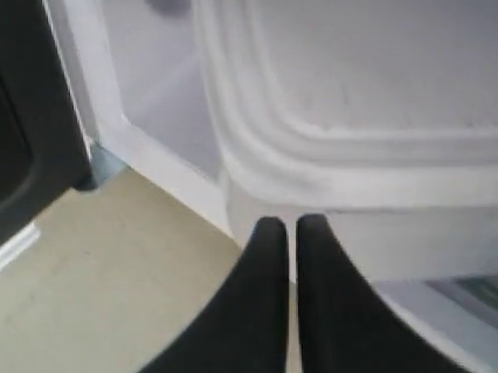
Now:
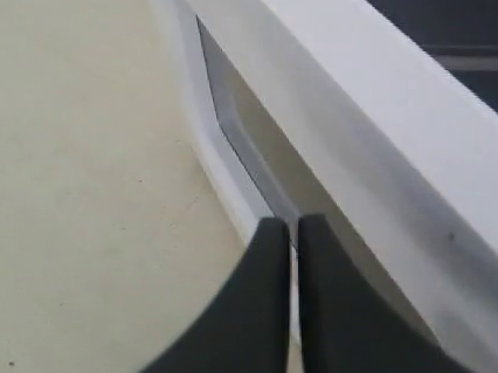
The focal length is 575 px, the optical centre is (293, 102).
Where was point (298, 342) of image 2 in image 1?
on the gripper
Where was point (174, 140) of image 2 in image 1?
hidden
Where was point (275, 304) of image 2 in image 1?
on the gripper
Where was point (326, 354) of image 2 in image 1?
on the gripper
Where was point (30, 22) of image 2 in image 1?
out of view
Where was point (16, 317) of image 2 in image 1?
out of view
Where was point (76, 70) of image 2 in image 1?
out of view
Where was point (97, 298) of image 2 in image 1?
out of view
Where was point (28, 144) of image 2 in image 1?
out of view
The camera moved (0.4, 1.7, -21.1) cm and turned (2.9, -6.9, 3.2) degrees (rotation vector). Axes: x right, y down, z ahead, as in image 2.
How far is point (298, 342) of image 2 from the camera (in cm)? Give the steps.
Match in image 1: it moves with the camera, so can't triangulate
Depth ≈ 10.4 cm
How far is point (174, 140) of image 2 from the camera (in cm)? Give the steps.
Match in image 1: hidden, so can't triangulate
Depth ≈ 48.1 cm
